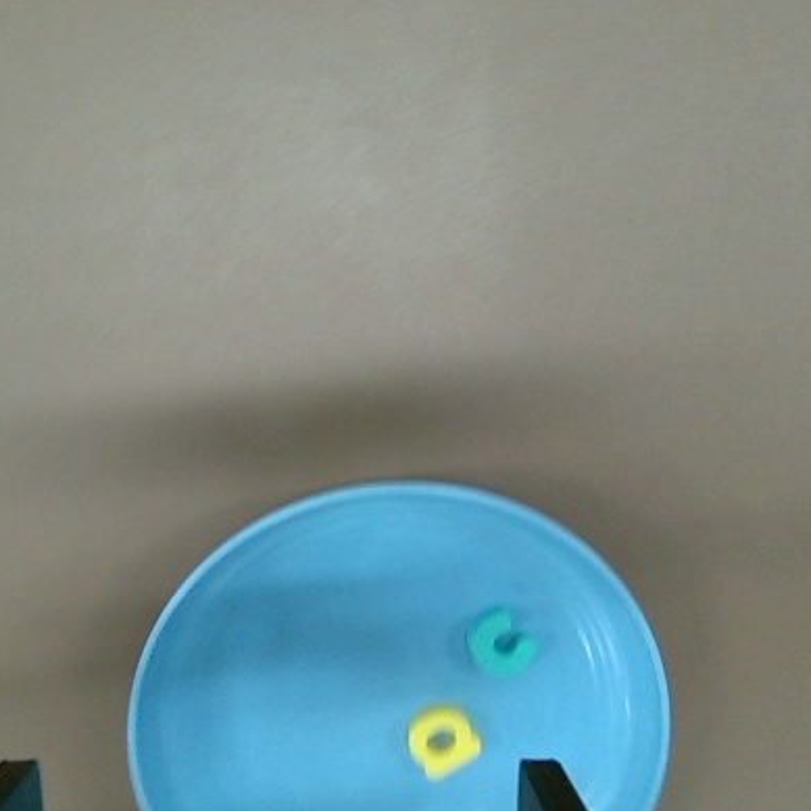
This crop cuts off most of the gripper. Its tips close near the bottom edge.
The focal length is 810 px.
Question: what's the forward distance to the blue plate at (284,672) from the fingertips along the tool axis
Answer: 5.5 inches

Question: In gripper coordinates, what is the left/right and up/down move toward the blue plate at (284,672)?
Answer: 0.3 inches to the left and 1.0 inches down

